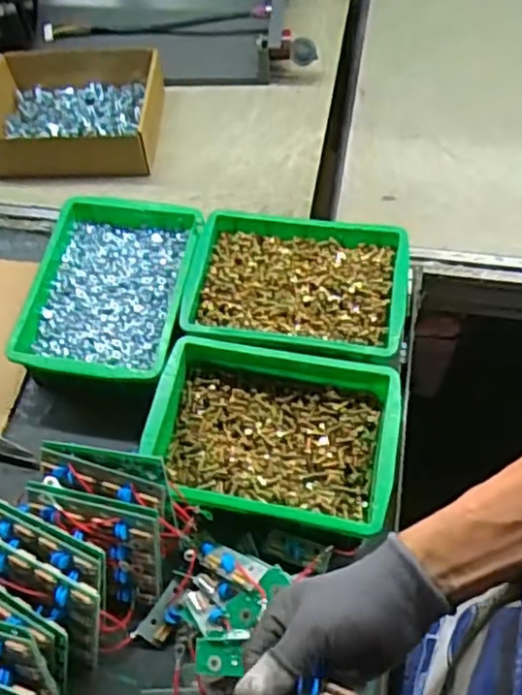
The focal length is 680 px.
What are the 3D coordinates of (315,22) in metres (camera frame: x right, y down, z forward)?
(0.087, -0.522, 1.103)

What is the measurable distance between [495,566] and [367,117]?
2.432 feet

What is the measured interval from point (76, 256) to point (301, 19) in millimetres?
563

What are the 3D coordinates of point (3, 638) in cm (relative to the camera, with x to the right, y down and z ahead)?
(-20.8, 23.5, 53.4)

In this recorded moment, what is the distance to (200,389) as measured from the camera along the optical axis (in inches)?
29.35

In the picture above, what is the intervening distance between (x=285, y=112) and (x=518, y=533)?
0.78m

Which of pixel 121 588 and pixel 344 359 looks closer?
pixel 121 588

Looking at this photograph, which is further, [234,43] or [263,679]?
[234,43]

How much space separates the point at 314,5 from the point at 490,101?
1.098ft

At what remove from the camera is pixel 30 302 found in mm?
786

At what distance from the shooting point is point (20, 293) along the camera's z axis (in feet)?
2.79

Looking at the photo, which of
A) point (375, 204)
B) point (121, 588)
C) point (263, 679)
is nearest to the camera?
point (263, 679)

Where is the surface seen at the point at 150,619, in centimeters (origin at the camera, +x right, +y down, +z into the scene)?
(-10.6, 26.3, 64.3)

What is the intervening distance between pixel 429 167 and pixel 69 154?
1.663 feet

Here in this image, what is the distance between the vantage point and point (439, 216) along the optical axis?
3.005 feet

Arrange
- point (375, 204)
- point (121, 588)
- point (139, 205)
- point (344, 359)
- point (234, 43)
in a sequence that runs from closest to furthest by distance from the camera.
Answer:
1. point (121, 588)
2. point (344, 359)
3. point (139, 205)
4. point (375, 204)
5. point (234, 43)

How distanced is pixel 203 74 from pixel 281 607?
87.6 centimetres

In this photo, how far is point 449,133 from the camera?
1009 mm

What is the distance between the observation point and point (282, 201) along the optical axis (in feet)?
3.10

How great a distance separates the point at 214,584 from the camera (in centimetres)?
63.7

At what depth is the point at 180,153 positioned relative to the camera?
0.97 m

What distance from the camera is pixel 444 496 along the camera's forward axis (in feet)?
5.50

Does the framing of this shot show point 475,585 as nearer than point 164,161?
Yes
